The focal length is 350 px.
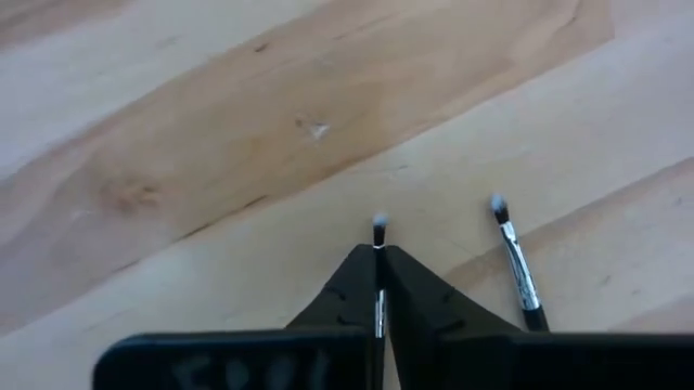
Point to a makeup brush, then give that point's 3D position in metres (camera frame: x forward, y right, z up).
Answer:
(378,260), at (0.095, 0.008, -0.017)

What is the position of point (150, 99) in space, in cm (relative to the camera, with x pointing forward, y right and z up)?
(8.9, -5.1, 2.5)

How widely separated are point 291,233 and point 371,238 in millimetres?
22

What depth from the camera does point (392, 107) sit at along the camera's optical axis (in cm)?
9.0

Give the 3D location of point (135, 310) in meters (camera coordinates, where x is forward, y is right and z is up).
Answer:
(0.100, -0.062, -0.032)

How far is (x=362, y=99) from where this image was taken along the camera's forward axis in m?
0.089

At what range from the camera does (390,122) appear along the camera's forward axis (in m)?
0.090

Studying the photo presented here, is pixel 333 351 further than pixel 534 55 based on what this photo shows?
No

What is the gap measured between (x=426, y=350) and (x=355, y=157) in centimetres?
4.9

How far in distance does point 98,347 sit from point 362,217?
0.087 m

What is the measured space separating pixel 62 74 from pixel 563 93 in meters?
0.127

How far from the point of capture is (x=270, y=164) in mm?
92

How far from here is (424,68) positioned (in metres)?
0.088

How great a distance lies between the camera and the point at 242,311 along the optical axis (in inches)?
3.95

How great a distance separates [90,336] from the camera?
10.2 centimetres

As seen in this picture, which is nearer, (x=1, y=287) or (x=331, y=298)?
(x=331, y=298)

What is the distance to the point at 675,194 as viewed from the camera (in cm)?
9.5

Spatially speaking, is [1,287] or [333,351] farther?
[1,287]
